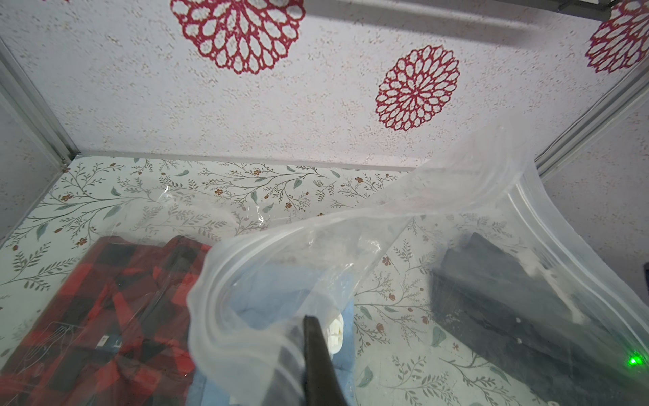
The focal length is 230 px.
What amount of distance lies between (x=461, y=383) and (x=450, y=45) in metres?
0.501

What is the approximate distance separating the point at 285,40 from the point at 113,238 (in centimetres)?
41.4

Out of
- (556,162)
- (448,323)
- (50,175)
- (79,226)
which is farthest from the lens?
(556,162)

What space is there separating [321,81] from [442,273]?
0.393m

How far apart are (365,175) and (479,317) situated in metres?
0.317

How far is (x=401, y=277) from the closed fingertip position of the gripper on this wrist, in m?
0.337

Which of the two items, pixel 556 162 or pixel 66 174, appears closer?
pixel 66 174

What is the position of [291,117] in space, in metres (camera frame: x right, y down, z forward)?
(-0.036, -0.164, 0.474)

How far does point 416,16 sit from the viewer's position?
0.367 m

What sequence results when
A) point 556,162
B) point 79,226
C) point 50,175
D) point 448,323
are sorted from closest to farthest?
1. point 448,323
2. point 79,226
3. point 50,175
4. point 556,162

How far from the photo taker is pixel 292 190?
47.6 cm

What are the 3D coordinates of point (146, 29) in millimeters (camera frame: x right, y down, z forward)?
(-247, -246, 347)

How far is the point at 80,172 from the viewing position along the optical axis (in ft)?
1.456

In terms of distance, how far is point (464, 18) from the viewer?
378 millimetres

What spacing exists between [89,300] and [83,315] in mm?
20

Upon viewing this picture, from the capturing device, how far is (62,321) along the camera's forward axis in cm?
28.4

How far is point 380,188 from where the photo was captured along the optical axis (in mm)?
510

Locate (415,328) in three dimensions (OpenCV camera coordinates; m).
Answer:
(0.160, 0.178, 0.337)

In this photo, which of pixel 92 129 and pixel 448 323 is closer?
pixel 448 323

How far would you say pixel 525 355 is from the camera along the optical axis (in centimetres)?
32.8

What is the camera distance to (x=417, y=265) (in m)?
0.403

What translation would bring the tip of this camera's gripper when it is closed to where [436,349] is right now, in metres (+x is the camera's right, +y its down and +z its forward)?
(0.183, 0.149, 0.229)

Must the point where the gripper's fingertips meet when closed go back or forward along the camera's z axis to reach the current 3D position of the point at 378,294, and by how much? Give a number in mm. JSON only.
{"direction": "forward", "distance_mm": 267}

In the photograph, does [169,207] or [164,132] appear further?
[164,132]

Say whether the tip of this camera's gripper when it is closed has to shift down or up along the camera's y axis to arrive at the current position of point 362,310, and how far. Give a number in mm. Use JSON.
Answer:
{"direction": "down", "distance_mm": 105}

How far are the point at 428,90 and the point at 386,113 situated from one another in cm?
8.8

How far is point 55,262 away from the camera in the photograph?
1.103ft
